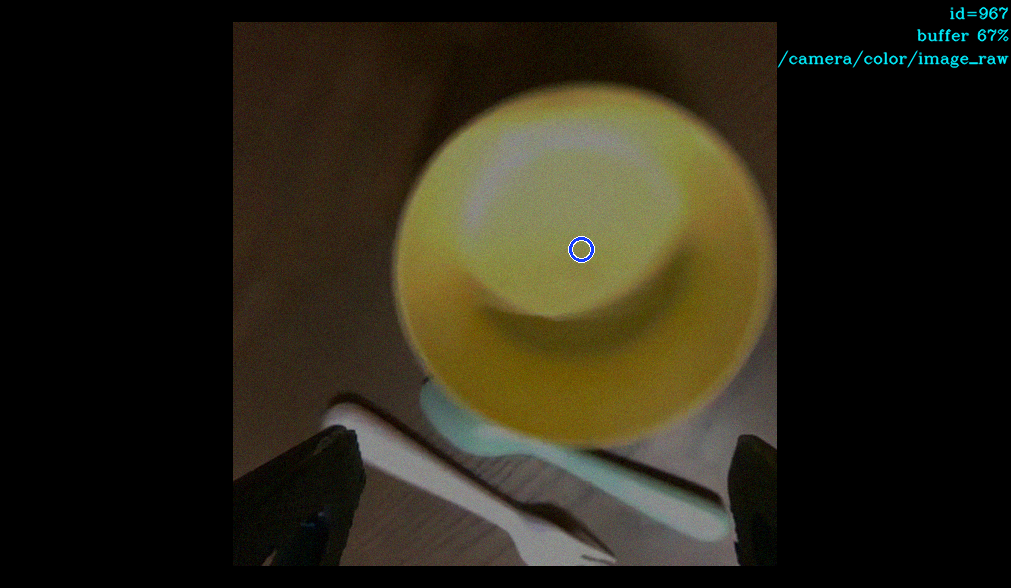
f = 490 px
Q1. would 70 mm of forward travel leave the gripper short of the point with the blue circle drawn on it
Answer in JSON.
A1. {"value": true}

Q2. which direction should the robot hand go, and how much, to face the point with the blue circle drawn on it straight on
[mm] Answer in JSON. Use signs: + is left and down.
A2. {"left_mm": -16, "down_mm": -6}

